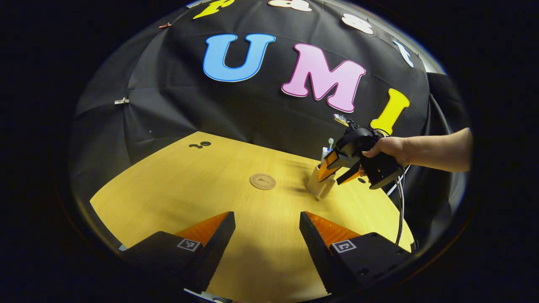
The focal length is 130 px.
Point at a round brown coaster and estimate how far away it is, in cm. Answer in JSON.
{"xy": [262, 181], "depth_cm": 44.4}
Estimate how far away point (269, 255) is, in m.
0.20
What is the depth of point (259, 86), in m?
0.51
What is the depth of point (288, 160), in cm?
64.6
